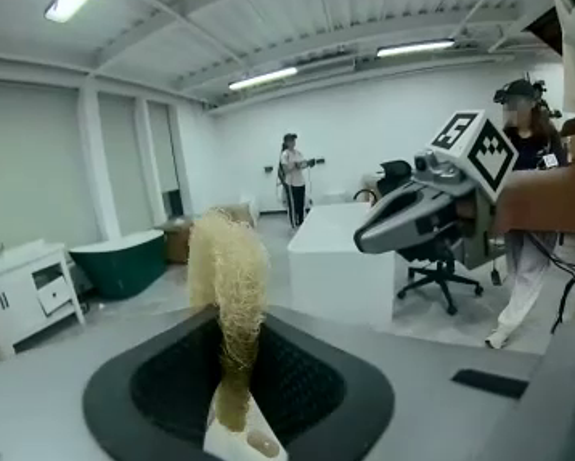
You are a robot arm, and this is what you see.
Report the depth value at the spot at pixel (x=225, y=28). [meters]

around 2.165 m

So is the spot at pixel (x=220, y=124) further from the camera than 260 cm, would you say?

yes

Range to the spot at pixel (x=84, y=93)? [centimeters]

around 196.4 cm

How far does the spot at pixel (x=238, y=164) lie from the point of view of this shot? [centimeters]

around 515.8 cm

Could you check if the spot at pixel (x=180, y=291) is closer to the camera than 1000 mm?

no

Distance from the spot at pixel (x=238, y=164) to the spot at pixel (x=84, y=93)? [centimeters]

around 348.3 cm

